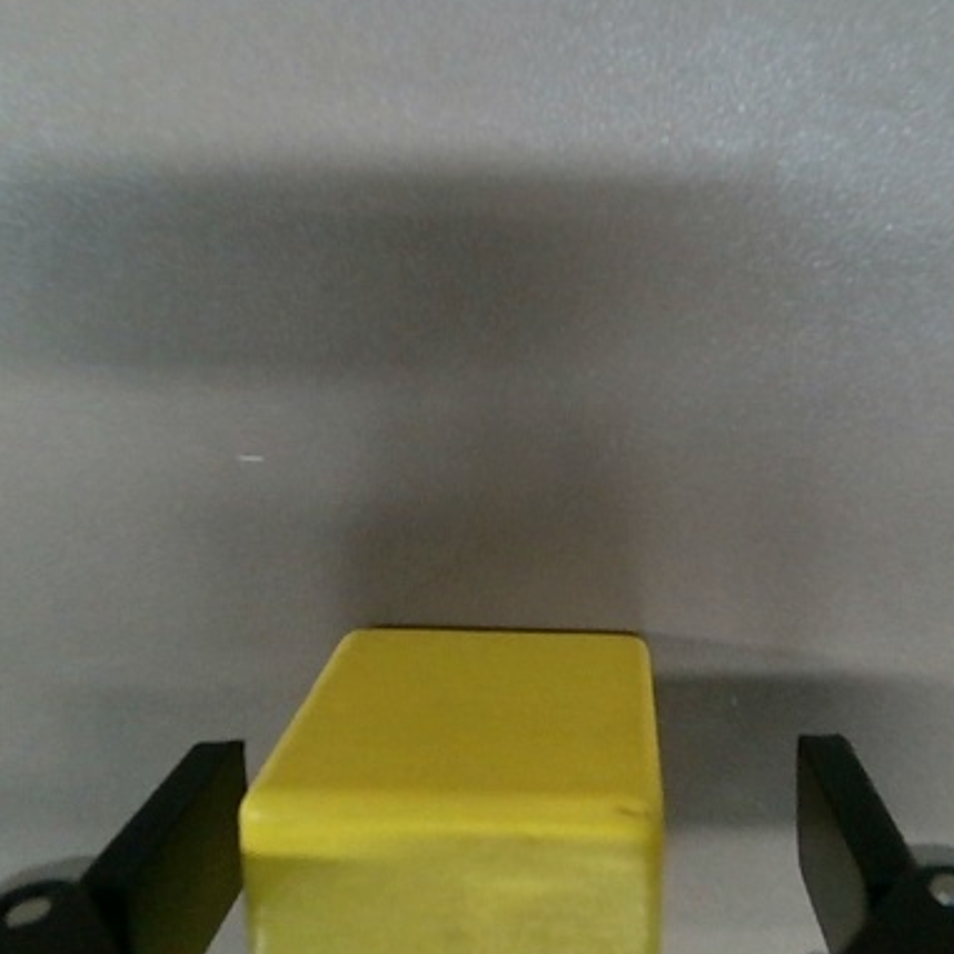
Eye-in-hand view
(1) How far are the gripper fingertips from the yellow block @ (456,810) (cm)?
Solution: 5.5 centimeters
